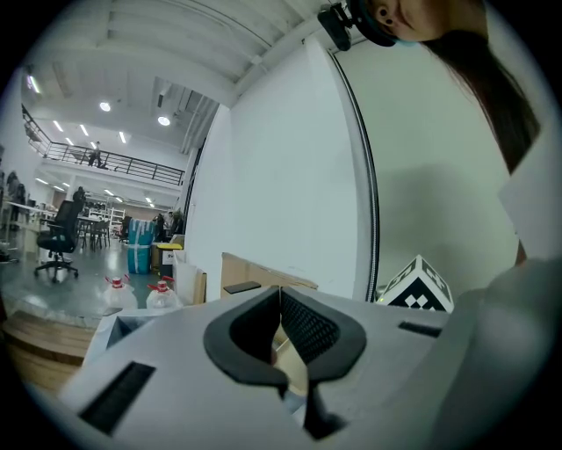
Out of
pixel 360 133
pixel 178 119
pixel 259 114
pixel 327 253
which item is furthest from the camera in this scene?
pixel 178 119

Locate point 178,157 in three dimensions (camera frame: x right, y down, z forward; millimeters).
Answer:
(-4889, -3125, 5055)

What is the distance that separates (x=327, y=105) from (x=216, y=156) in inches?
52.53

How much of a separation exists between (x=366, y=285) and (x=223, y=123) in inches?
85.55

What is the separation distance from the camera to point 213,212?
3.382 feet

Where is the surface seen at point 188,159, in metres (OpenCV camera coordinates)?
(-4.552, -3.127, 5.401)

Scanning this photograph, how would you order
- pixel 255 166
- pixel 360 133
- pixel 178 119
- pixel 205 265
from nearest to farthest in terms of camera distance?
pixel 360 133 < pixel 255 166 < pixel 205 265 < pixel 178 119

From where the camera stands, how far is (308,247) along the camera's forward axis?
359 millimetres

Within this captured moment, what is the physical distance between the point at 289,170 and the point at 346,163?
219mm

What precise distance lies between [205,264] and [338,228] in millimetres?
1105

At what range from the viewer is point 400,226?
0.357 m

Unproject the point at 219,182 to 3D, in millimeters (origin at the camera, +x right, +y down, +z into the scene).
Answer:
(-513, -343, 1039)

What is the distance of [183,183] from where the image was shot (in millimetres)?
4920

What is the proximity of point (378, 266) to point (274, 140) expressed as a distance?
27.36 inches

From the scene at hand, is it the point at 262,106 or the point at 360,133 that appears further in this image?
the point at 262,106

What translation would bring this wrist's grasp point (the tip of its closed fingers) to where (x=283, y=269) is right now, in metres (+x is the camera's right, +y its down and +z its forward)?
(0.000, 0.100, 0.309)

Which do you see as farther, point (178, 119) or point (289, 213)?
point (178, 119)

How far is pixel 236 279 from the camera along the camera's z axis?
1.885ft

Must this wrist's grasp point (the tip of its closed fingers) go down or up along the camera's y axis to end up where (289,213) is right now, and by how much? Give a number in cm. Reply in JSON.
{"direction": "up", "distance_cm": 8.5}

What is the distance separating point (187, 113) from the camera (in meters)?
3.630

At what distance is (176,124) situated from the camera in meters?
3.927

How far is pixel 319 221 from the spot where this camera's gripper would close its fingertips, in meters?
0.257

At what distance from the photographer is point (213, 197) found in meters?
1.094

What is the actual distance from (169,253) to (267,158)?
214.8 centimetres

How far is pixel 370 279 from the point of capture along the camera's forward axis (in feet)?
1.293

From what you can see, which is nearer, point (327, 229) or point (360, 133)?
point (327, 229)

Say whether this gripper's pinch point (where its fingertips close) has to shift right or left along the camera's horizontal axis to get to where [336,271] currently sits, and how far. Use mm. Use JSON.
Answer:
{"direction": "right", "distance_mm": 121}
